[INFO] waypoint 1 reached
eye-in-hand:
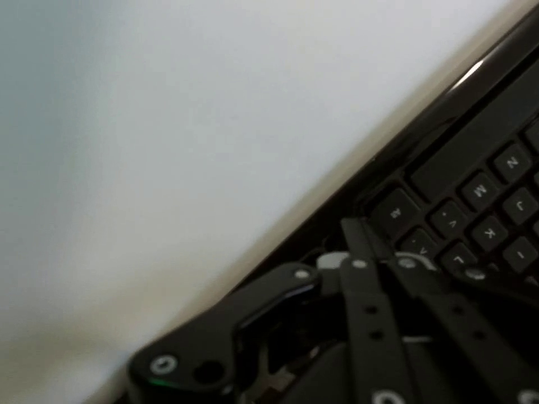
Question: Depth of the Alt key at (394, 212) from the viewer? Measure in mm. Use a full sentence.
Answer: The scene depth at the Alt key at (394, 212) is 188 mm.

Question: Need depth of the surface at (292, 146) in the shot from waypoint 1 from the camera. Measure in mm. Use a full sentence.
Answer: Along the camera's viewing axis, the surface at (292, 146) in the shot from waypoint 1 is 189 mm out.

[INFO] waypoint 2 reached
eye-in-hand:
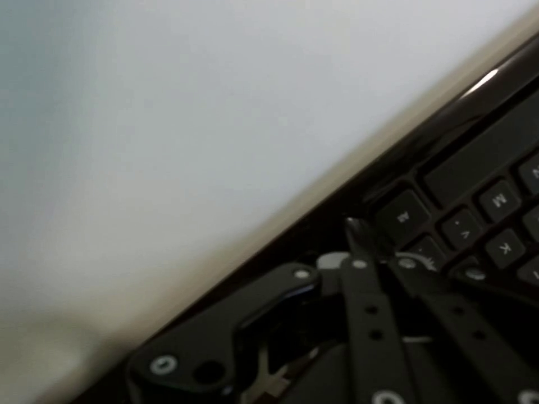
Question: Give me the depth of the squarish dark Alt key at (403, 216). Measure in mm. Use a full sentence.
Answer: From the look of it, the squarish dark Alt key at (403, 216) is 169 mm from the camera.

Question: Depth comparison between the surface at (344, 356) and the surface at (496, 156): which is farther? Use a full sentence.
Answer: Between the surface at (344, 356) and the surface at (496, 156), the one lying at greater depth is the surface at (496, 156).

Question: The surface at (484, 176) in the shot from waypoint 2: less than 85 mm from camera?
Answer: No.

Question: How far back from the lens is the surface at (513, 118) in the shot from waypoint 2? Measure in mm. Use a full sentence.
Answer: In camera coordinates, the surface at (513, 118) in the shot from waypoint 2 has a depth of 162 mm.

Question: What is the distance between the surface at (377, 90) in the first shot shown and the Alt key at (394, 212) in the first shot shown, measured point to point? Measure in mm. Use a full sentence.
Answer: The surface at (377, 90) in the first shot shown and the Alt key at (394, 212) in the first shot shown sit about 56 mm from each other.

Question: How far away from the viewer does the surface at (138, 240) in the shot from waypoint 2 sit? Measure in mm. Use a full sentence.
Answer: The image puts the surface at (138, 240) in the shot from waypoint 2 at a depth of 175 mm.

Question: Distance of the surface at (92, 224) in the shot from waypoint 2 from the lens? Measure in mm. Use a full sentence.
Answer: The surface at (92, 224) in the shot from waypoint 2 is at a depth of 172 mm.

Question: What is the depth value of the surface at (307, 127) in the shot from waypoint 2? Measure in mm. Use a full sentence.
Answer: Along the camera's viewing axis, the surface at (307, 127) in the shot from waypoint 2 is 168 mm out.

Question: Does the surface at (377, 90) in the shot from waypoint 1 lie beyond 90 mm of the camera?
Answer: Yes.

